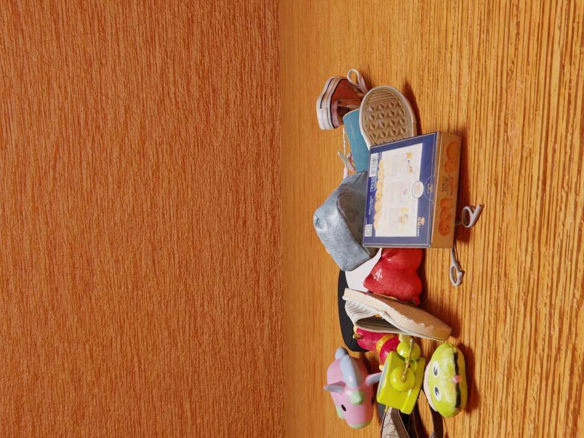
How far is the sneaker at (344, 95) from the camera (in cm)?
111.2
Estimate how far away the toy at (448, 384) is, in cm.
72.3
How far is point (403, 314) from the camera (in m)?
0.80
